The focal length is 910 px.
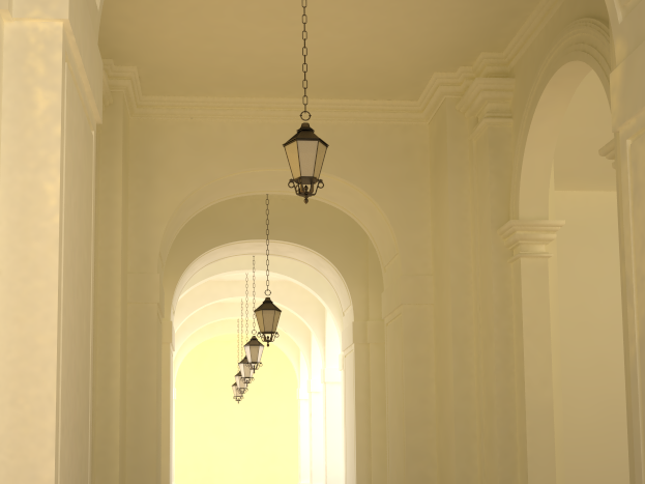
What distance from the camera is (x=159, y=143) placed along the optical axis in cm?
1357

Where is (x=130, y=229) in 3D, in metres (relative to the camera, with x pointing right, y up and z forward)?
(-2.79, 0.18, 13.22)

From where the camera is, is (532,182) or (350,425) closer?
(532,182)

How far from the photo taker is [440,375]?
12932mm

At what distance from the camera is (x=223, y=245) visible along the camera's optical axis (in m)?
18.0

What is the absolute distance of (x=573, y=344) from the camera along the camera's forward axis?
18.3 metres

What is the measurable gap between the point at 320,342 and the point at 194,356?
13729mm

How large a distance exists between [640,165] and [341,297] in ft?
42.5

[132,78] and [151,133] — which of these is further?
[151,133]

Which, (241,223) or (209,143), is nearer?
(209,143)

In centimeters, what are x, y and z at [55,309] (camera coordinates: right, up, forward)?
(-133, -33, 446)

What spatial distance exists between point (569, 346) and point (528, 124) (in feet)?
26.5

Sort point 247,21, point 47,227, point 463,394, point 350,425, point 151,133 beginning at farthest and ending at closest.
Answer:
point 350,425, point 151,133, point 463,394, point 247,21, point 47,227

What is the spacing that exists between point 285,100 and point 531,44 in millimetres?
3711

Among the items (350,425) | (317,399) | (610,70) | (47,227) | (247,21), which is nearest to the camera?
(47,227)

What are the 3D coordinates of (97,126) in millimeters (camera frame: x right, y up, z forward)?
(-2954, 1499, 12061)

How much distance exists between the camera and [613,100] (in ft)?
21.8

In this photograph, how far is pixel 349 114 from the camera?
1392 centimetres

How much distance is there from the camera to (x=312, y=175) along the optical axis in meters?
9.87

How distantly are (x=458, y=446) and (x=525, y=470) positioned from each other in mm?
1207

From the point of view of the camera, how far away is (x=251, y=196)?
18.2m

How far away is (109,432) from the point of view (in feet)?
37.8

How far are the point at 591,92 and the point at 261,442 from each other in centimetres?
2765
